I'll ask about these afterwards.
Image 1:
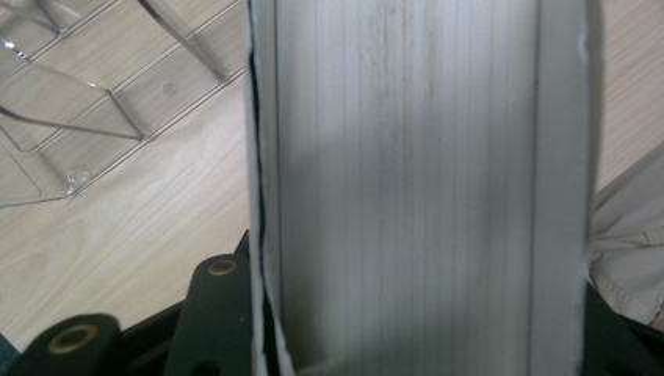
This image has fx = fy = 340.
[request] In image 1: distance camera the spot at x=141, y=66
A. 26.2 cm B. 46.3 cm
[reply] A. 26.2 cm
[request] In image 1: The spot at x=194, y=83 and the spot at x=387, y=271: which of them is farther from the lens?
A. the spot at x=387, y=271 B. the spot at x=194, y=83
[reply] B. the spot at x=194, y=83
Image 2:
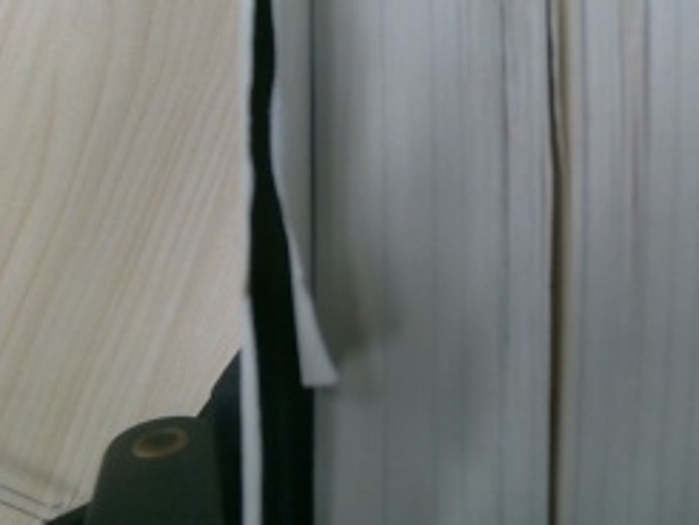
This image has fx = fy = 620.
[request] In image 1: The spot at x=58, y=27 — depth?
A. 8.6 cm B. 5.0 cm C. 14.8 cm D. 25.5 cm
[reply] D. 25.5 cm
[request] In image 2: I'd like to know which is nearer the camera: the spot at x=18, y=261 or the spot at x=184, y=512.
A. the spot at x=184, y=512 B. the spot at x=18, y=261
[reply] A. the spot at x=184, y=512
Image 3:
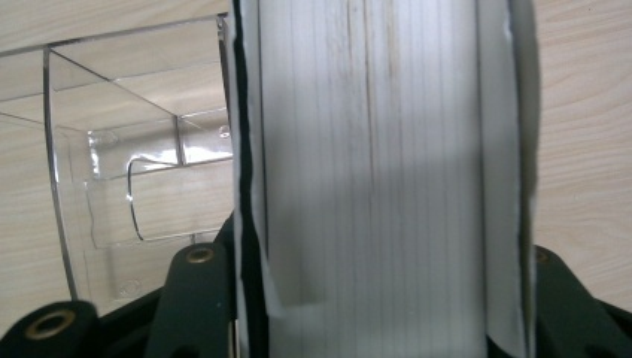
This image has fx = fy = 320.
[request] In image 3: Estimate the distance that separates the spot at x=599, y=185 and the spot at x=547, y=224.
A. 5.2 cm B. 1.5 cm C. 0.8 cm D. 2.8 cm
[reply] A. 5.2 cm
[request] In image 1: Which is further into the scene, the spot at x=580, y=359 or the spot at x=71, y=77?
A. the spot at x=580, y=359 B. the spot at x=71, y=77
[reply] B. the spot at x=71, y=77
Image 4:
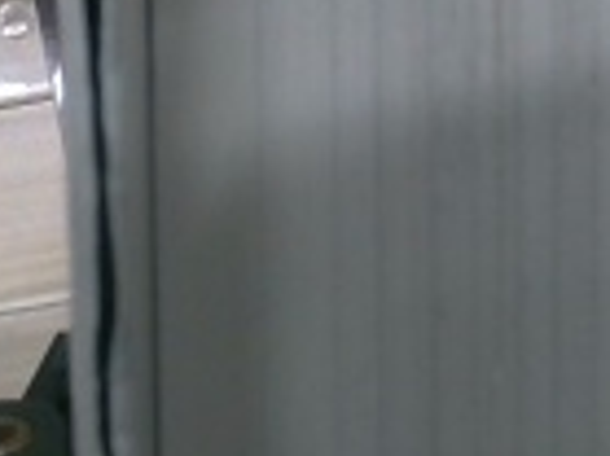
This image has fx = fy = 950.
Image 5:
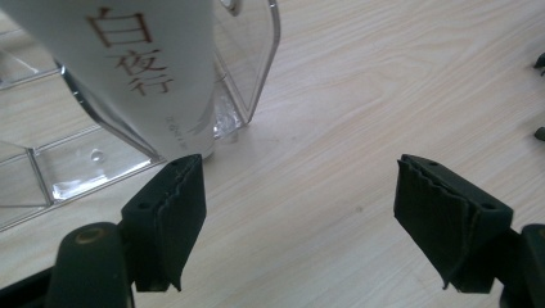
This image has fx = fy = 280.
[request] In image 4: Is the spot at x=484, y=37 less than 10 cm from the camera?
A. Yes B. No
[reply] A. Yes
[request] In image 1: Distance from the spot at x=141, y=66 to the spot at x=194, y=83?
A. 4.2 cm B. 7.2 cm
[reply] A. 4.2 cm
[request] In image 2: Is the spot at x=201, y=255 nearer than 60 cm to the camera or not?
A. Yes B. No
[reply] A. Yes
